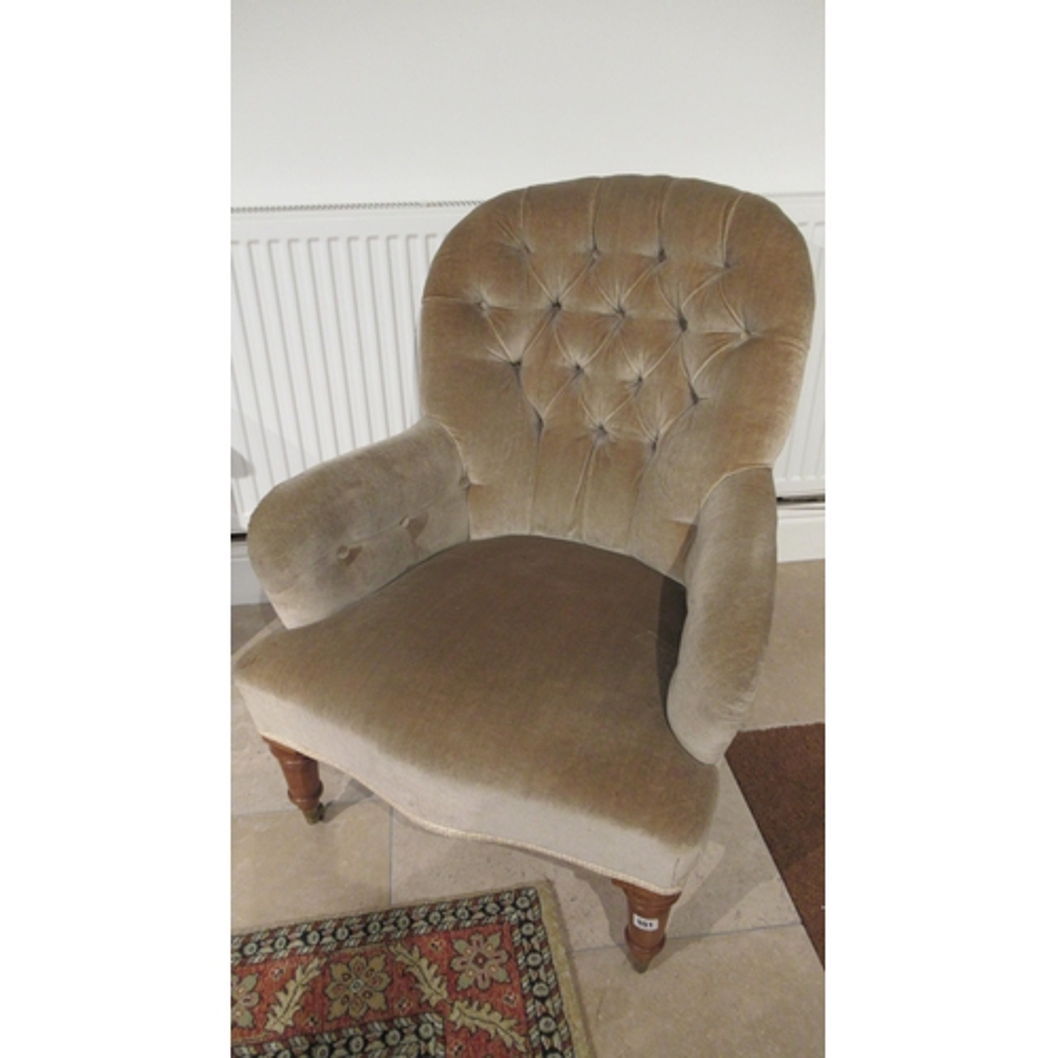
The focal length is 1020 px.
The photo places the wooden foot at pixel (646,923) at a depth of 123 centimeters.
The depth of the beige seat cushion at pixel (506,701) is 118 centimeters.
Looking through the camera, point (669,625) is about 130 centimeters away.
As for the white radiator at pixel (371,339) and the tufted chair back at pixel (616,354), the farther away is the white radiator.
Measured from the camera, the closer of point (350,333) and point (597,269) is point (597,269).
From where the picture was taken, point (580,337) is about 149 centimeters away.
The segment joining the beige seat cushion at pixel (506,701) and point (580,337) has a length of 58 centimeters.
